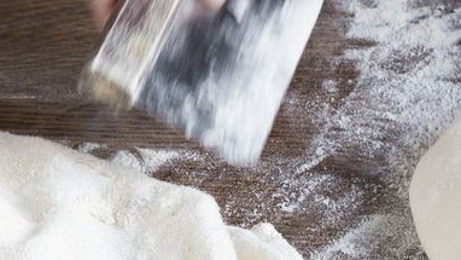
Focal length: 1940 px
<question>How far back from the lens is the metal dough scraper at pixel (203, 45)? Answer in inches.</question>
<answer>Looks like 39.6 in.</answer>
